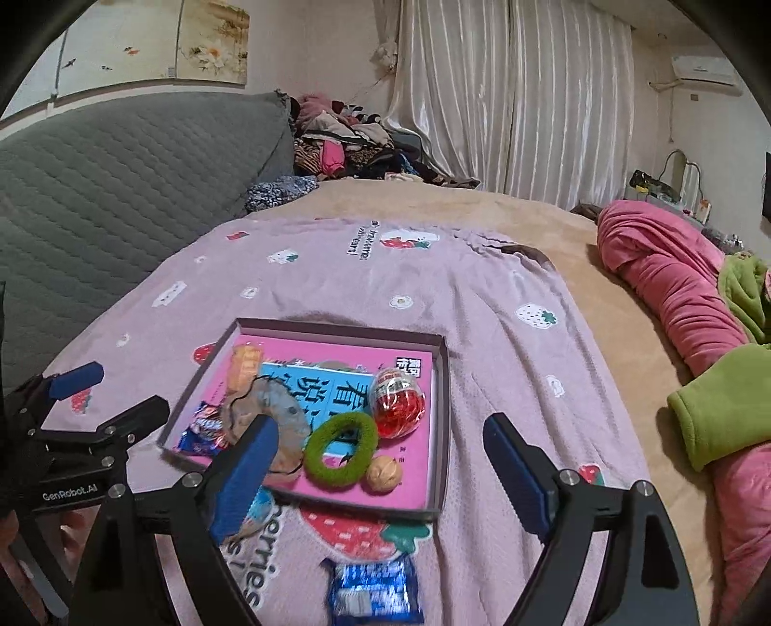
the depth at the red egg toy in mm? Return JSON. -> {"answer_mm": 282}
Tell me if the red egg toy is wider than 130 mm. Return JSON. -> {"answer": false}
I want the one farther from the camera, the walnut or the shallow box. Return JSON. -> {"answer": "shallow box"}
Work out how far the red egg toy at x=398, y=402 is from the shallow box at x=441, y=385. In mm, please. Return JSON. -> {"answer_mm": 81}
